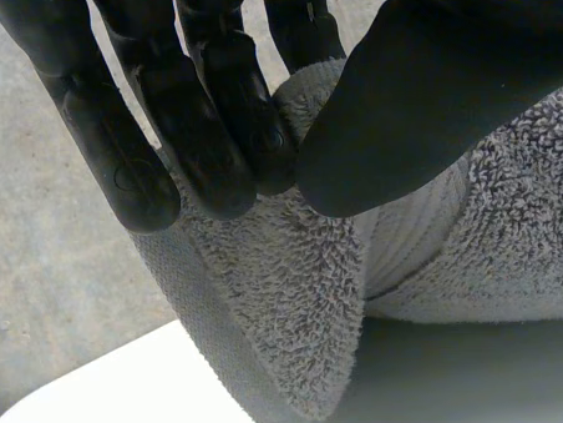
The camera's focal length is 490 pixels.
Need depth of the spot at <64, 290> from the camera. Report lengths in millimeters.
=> Estimated at 564 mm.
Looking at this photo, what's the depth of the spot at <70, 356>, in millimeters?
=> I'd estimate 573 mm.
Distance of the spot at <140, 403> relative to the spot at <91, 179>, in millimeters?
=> Just about 260 mm.
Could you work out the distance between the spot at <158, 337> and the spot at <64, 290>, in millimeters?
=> 123 mm
